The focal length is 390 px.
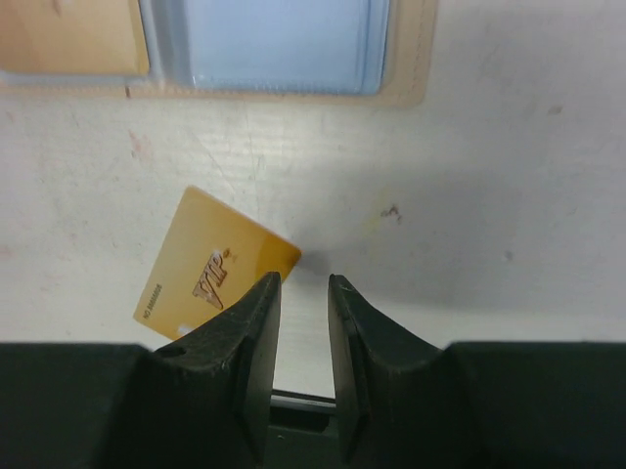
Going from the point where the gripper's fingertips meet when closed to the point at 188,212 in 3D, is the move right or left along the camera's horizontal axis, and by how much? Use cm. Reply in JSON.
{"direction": "left", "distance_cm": 4.8}

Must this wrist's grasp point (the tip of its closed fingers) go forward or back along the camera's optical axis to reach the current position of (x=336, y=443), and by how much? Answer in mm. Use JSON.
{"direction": "forward", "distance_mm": 62}

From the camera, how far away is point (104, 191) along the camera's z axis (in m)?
0.161

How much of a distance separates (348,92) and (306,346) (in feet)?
0.383

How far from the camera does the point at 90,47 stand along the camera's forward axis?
12.5cm

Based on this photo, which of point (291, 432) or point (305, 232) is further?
point (291, 432)

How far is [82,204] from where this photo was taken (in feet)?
0.544

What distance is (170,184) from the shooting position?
154mm

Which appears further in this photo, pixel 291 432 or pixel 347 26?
pixel 291 432

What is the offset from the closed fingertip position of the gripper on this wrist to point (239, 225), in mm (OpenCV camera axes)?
(-26, -22, 8)

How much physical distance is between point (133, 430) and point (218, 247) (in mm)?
134

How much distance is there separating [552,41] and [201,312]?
17.0 centimetres

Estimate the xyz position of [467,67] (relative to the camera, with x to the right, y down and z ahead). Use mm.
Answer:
(48, -51, 117)

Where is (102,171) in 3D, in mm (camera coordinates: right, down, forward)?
(-85, -25, 157)

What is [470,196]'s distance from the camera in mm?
136

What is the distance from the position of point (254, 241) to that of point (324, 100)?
0.064 meters

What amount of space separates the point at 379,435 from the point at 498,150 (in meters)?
0.103

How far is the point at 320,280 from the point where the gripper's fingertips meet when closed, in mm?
16

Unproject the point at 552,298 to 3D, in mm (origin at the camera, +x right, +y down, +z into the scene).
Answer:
(94, 26, 149)

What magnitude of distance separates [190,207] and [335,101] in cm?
7.3

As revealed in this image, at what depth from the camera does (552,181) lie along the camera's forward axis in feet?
0.422

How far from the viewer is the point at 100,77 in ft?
0.427

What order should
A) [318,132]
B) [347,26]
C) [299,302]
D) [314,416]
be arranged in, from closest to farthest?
[347,26]
[318,132]
[299,302]
[314,416]

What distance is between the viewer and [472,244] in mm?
144

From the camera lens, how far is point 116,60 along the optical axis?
126 mm

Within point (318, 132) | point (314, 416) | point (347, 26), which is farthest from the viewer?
point (314, 416)
